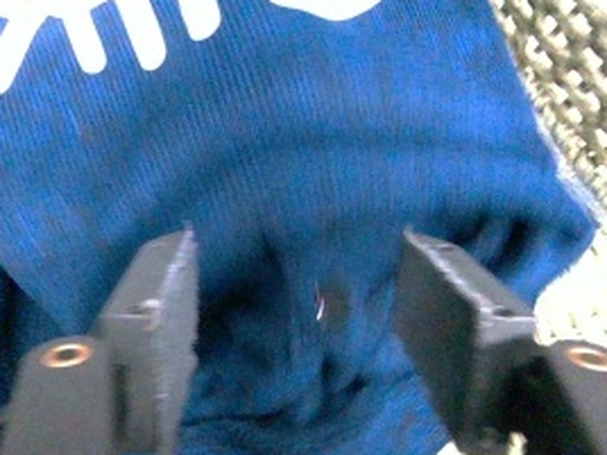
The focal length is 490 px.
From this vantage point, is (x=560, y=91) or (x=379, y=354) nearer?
(x=379, y=354)

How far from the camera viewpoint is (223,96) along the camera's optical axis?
0.501 feet

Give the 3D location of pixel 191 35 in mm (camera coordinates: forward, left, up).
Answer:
(157, 36, 62)

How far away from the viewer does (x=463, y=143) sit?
15.7 cm

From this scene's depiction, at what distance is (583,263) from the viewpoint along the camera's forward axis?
198 millimetres

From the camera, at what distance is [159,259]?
0.303ft

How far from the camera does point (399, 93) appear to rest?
16.1 cm

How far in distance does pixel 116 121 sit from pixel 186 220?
0.140ft

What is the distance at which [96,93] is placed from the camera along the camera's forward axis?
0.508ft

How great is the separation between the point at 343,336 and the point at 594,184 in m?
0.12

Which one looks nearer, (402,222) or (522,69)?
(402,222)

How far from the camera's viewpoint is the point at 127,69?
0.513ft

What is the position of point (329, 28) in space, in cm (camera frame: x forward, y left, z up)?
(16.1, -0.8, 6.4)

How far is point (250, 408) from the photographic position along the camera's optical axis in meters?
0.15

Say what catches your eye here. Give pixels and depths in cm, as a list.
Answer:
- cloth (250, 184): 14.9 cm

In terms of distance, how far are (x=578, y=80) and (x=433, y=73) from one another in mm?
64

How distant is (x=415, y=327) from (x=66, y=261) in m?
0.10
